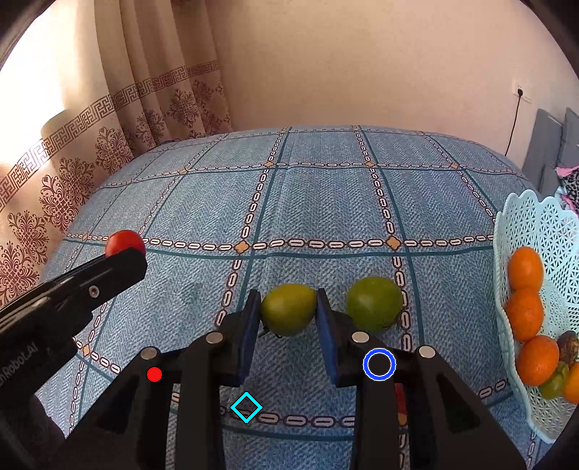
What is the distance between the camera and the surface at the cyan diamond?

around 0.10 m

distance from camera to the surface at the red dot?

around 0.06 m

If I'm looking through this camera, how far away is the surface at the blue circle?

around 0.06 m

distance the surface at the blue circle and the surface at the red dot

around 0.08 m

